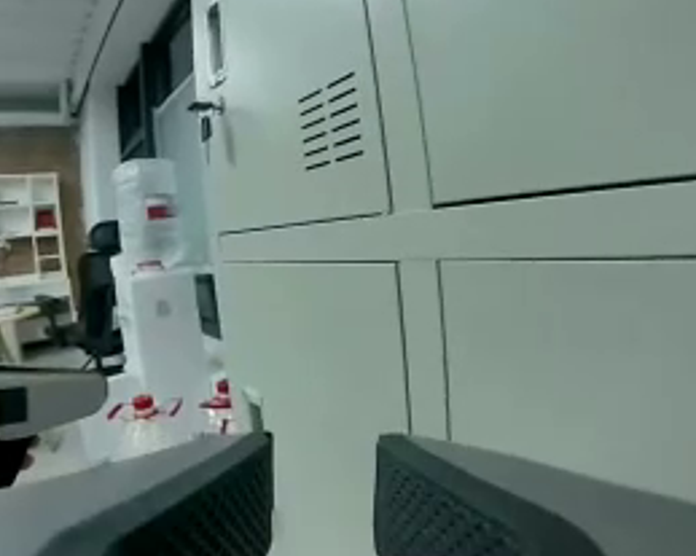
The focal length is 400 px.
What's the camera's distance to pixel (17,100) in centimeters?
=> Around 331 cm.
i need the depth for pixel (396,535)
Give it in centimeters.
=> Around 10 cm.
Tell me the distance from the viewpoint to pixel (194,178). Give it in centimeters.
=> Around 242 cm.
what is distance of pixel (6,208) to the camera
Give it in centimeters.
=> Around 344 cm.
